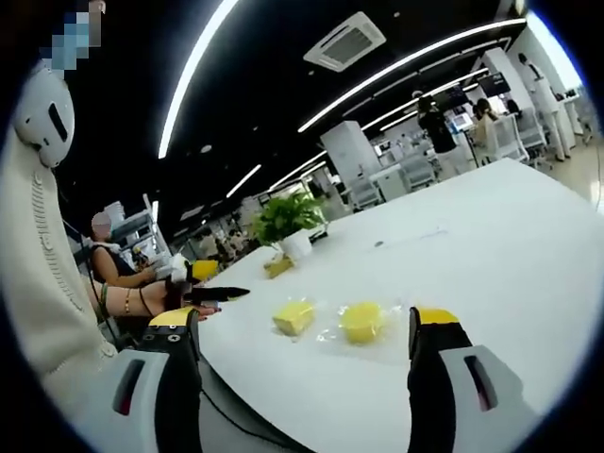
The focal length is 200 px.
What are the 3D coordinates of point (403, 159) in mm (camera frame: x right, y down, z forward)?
(1705, -1096, 2953)

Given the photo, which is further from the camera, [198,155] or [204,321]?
[198,155]

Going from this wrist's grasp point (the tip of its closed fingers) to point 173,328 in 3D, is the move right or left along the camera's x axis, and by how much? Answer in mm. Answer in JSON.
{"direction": "left", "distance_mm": 77}

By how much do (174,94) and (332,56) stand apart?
2013 mm

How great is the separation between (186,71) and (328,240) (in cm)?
200.4

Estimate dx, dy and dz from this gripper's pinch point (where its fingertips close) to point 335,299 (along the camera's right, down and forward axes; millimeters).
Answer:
(71, 138, 347)

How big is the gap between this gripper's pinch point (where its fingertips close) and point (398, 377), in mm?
197

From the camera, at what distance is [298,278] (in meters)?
0.737

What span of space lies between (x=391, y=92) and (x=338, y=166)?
284.2 centimetres

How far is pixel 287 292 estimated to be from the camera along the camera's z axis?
0.670 meters

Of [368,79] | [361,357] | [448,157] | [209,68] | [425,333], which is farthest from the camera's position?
[368,79]

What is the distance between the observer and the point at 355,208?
12.977ft

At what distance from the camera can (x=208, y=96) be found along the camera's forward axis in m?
2.012

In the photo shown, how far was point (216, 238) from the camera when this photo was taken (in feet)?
18.206

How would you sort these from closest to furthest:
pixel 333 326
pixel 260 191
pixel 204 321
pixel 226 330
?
1. pixel 333 326
2. pixel 226 330
3. pixel 204 321
4. pixel 260 191

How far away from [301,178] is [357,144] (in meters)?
1.903

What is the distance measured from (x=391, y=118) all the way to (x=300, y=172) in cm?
346.3

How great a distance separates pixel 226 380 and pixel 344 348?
277 mm

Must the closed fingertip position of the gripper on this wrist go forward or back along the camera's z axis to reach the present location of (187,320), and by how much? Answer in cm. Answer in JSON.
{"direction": "back", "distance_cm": 4.2}

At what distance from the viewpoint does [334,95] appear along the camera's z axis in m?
3.387

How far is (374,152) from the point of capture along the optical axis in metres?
5.474

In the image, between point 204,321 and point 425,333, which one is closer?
point 425,333

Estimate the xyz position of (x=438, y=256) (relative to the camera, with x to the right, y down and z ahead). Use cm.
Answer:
(31.9, 7.7, 38.7)

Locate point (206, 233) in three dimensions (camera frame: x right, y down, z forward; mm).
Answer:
(-2921, 305, 5511)

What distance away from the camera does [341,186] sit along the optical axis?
18.772ft

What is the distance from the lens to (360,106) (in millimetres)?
4816

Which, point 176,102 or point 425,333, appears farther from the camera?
point 176,102
